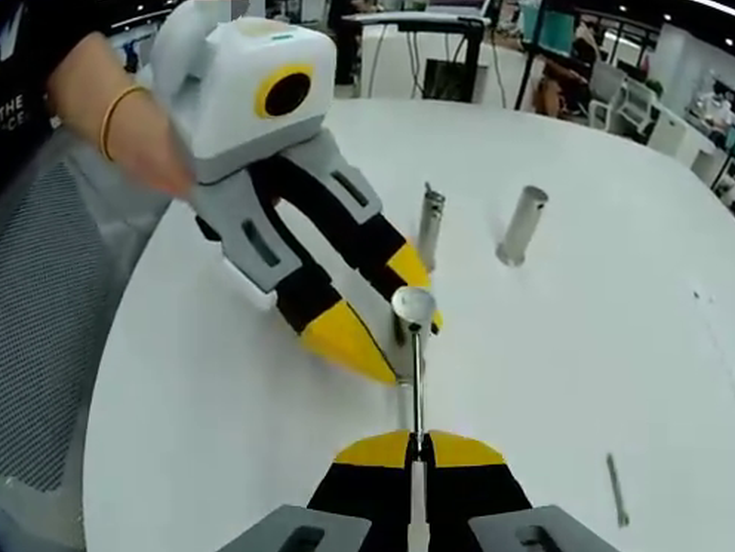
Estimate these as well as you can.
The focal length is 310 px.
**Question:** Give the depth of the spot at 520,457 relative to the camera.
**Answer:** 138 mm

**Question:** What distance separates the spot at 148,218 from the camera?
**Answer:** 295 mm

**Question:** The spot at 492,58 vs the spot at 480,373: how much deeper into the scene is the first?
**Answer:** 1348 mm

